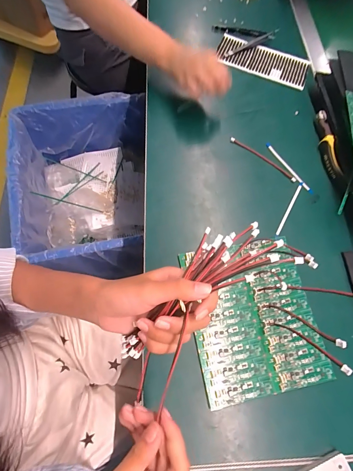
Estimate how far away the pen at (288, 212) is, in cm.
42.6
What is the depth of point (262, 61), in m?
0.55
